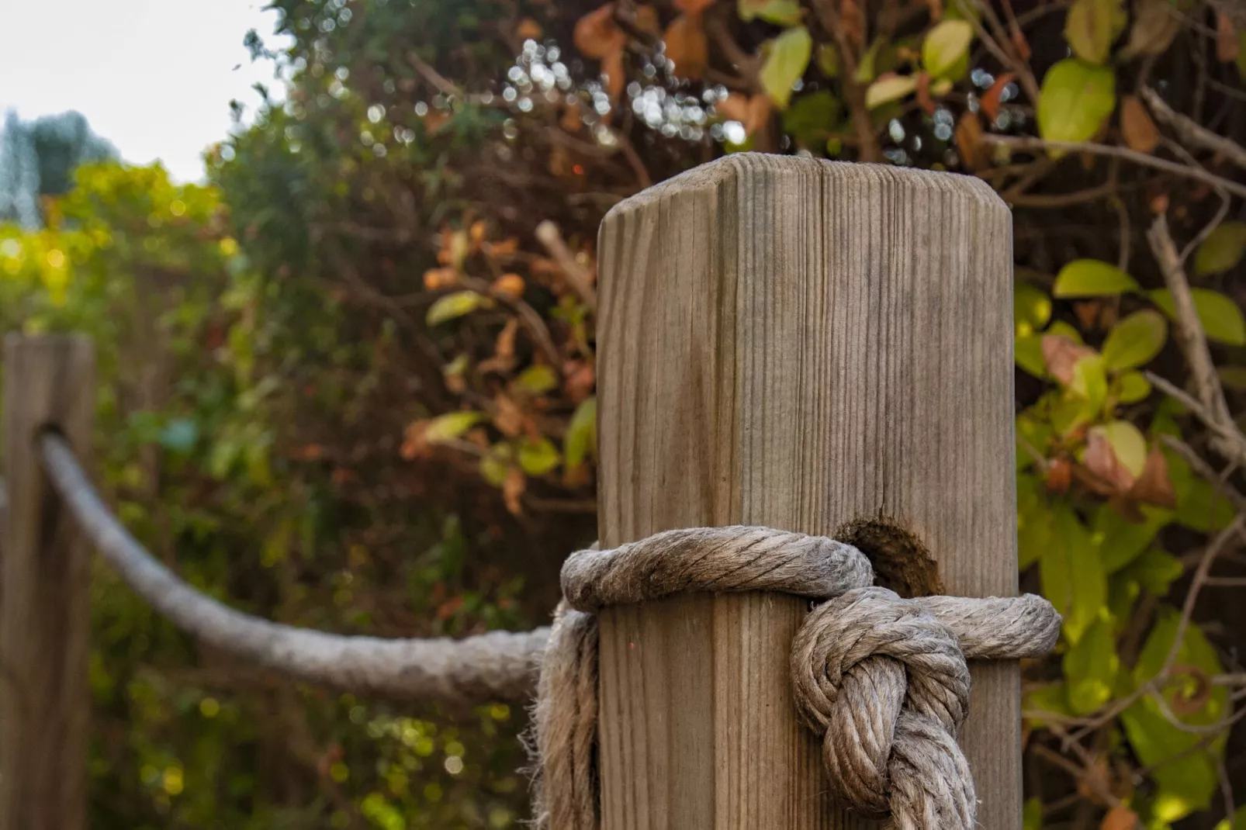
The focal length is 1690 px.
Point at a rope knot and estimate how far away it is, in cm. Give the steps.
Pixel: (906, 694)
Endpoints: (849, 804), (956, 597)
Size in the image = sqrt((956 - 849)^2 + (804 - 597)^2) = 233 px
Actual size ≈ 6.5 cm
Depth = focal length * actual size / size in the image = 1690 * 6.5 / 233 = 47.1 cm
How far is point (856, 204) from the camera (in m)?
0.503
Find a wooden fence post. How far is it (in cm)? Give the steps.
Pixel: (803, 437)
Endpoints: (738, 826), (842, 164)
Size in the image = sqrt((842 - 738)^2 + (826 - 164)^2) = 670 px
Actual size ≈ 20.1 cm
Depth = focal length * actual size / size in the image = 1690 * 20.1 / 670 = 50.7 cm
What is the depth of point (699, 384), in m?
0.501
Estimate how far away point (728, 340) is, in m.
0.491
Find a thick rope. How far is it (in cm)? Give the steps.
Pixel: (836, 668)
Endpoints: (548, 649), (1042, 653)
Size in the image = sqrt((1042 - 548)^2 + (653 - 649)^2) = 494 px
Actual size ≈ 14.0 cm
Depth = focal length * actual size / size in the image = 1690 * 14.0 / 494 = 47.9 cm
